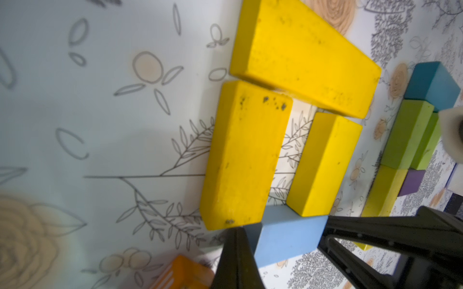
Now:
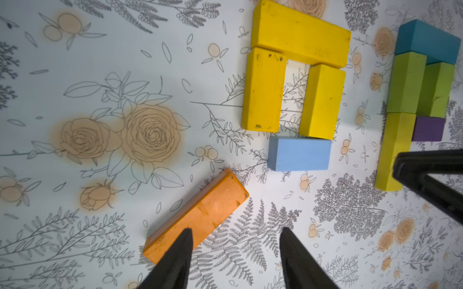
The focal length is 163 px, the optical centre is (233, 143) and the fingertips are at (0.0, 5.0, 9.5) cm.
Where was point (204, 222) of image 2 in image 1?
out of view
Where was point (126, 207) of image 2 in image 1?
out of view
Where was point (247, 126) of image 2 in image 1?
[210, 221]
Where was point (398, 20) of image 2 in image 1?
[417, 56]
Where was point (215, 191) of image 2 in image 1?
out of view
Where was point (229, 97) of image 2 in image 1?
[179, 160]
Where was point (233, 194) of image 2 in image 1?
out of view
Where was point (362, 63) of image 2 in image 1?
[373, 106]
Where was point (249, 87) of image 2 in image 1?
[220, 157]
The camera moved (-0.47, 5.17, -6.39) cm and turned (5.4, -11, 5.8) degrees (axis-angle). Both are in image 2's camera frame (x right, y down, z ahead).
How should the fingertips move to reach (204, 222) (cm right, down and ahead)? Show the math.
Same point in image 1: out of view, so can't triangulate
Depth ≈ 13.1 cm
Right of the camera ≈ -2.3 cm
Down from the camera ≈ 6.0 cm
From the fingertips = (right, down, depth) - fingertips = (-2.3, 6.0, 13.1) - (0.0, 5.0, 9.5) = (-2.3, 1.0, 3.6) cm
Between the fingers? no
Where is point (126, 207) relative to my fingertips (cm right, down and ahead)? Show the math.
Same point in image 1: out of view, so can't triangulate
Depth ≈ 12.5 cm
Right of the camera ≈ -8.2 cm
Down from the camera ≈ 4.6 cm
From the fingertips = (right, down, depth) - fingertips = (-8.2, 4.6, 12.5) - (0.0, 5.0, 9.5) = (-8.2, -0.4, 3.0) cm
Between the fingers? no
